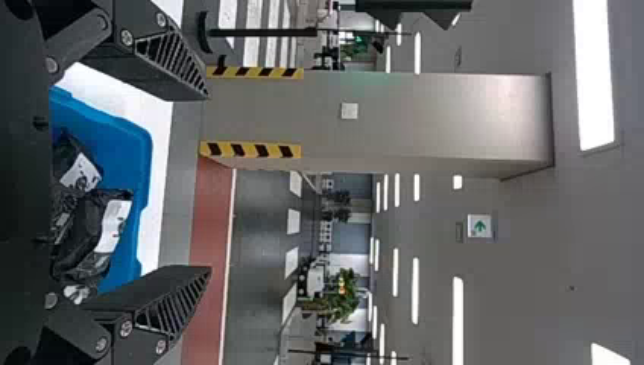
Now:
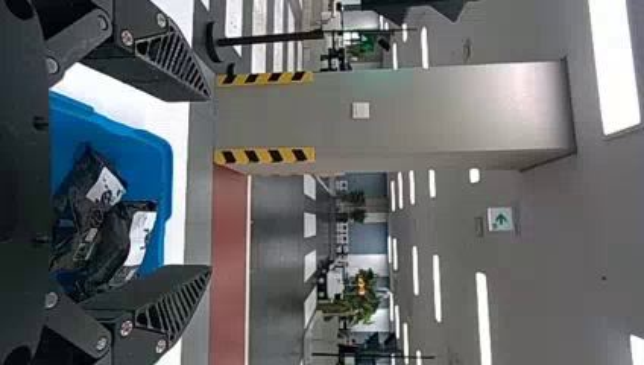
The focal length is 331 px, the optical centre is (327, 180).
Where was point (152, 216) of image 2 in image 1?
[127, 205]
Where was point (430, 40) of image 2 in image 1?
[423, 46]
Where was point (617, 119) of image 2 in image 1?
[593, 136]
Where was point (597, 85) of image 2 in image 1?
[577, 102]
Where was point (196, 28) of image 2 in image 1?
[188, 15]
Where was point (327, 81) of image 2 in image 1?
[317, 79]
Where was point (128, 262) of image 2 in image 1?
[99, 248]
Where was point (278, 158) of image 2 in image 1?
[264, 154]
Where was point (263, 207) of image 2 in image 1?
[246, 201]
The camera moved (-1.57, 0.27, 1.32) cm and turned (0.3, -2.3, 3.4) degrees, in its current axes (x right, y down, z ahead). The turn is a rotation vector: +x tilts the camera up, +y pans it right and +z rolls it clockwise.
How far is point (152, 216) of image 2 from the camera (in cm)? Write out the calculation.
In image 1: (127, 205)
Lens distortion: small
With the camera's turn undone = (127, 205) rotated by (-0.3, 2.3, -3.4) degrees = (146, 217)
Parallax in x = 146 - 152 = -6 px, too small to triangulate
Depth by eye ≈ 40.6 cm
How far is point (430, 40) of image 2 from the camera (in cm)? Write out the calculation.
In image 1: (423, 46)
Lens distortion: small
With the camera's turn undone = (423, 46) rotated by (-0.3, 2.3, -3.4) degrees = (429, 41)
Parallax in x = 429 - 430 = -1 px, too small to triangulate
Depth by eye ≈ 650.9 cm
